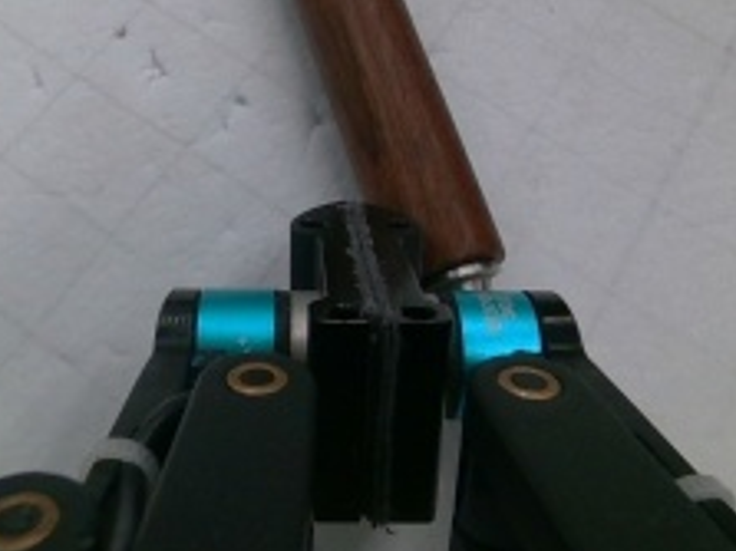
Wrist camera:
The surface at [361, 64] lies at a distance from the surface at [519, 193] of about 0.040 m.
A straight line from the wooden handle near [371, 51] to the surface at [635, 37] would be 0.067 m long.
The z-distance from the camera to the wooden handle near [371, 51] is 0.100 m.
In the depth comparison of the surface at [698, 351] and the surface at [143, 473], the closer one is the surface at [143, 473].
